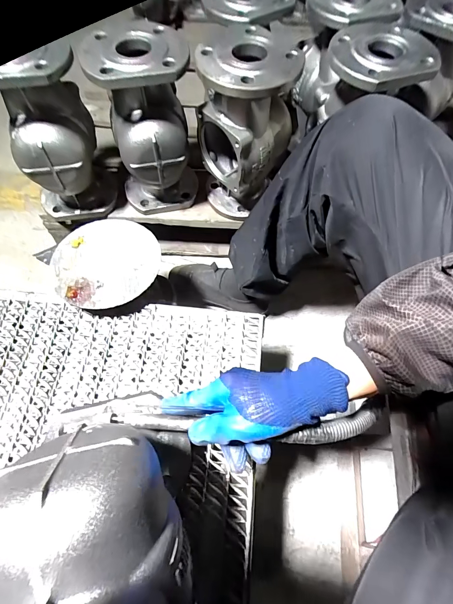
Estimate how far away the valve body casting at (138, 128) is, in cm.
57.2
